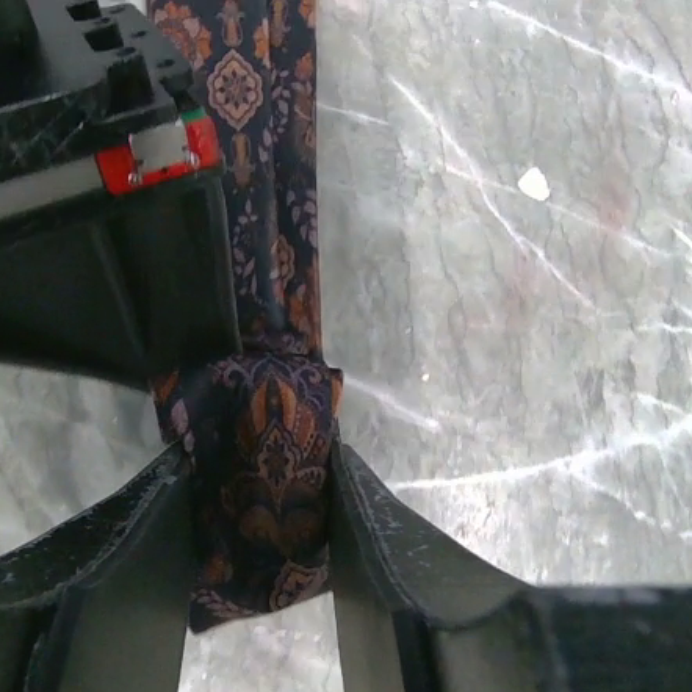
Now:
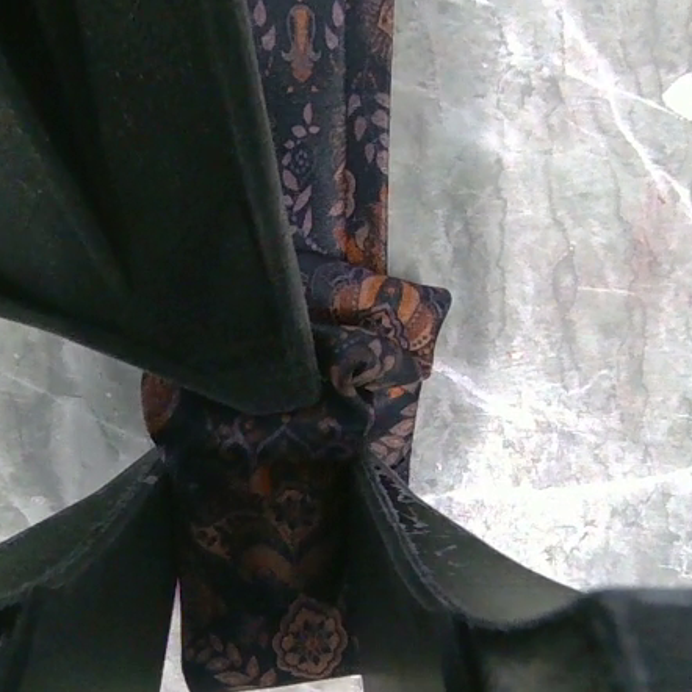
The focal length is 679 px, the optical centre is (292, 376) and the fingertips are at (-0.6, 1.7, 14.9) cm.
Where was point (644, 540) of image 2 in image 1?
[534, 517]
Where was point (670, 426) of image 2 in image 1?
[547, 426]
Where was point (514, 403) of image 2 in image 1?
[426, 413]
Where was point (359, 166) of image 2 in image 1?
[296, 242]
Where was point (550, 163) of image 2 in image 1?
[439, 234]
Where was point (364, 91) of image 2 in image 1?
[296, 189]
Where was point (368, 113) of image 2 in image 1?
[301, 204]
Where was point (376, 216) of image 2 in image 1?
[311, 277]
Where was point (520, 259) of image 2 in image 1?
[423, 305]
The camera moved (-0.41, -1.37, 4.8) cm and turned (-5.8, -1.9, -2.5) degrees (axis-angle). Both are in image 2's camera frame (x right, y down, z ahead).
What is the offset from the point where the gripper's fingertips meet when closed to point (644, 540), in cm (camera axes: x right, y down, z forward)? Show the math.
In image 1: (534, 517)
Lens distortion: small
Without the rotation = (534, 517) rotated by (5.8, 1.9, 2.5) degrees = (551, 459)
Parallax in x = 551 − 644 = -93 px
Pixels from centre = 551 − 292 = 259 px
Depth = (focal length × move right − pixels from centre × move ahead) ÷ parallax = (679 × (-0.41) − 259 × 4.8) ÷ (-93) = (-278.39 − 1243.2) ÷ (-93) = -1521.59 ÷ (-93) = 16.4 cm
Right of the camera = (x − centre x) × depth ÷ focal length = (644 − 292) × 16.4 ÷ 679 = 8.5 cm
Down from the camera = (y − centre y) × depth ÷ focal length = (540 − 376) × 16.4 ÷ 679 = 4.0 cm
Offset = (right, down, depth) − fingertips = (8.5, 4.0, 16.4) − (-0.6, 1.7, 14.9) = (9.1, 2.3, 1.5) cm
If I closed now, would that point be between the fingertips? no
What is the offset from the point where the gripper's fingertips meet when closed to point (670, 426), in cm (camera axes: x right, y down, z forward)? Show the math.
In image 1: (547, 426)
Lens distortion: small
Without the rotation = (547, 426) rotated by (5.8, 1.9, 2.5) degrees = (571, 369)
Parallax in x = 571 − 670 = -99 px
Pixels from centre = 571 − 292 = 279 px
Depth = (focal length × move right − pixels from centre × move ahead) ÷ parallax = (679 × (-0.41) − 279 × 4.8) ÷ (-99) = (-278.39 − 1339.2) ÷ (-99) = -1617.59 ÷ (-99) = 16.3 cm
Right of the camera = (x − centre x) × depth ÷ focal length = (670 − 292) × 16.3 ÷ 679 = 9.1 cm
Down from the camera = (y − centre y) × depth ÷ focal length = (426 − 376) × 16.3 ÷ 679 = 1.2 cm
Offset = (right, down, depth) − fingertips = (9.1, 1.2, 16.3) − (-0.6, 1.7, 14.9) = (9.7, -0.5, 1.4) cm
If I closed now, would that point be between the fingertips? no
